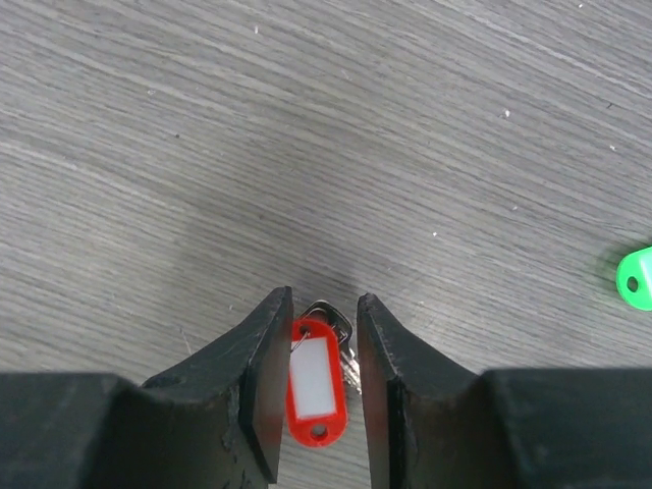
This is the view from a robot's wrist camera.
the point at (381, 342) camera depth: 9.7 cm
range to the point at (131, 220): 15.4 cm
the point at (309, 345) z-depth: 15.4 cm
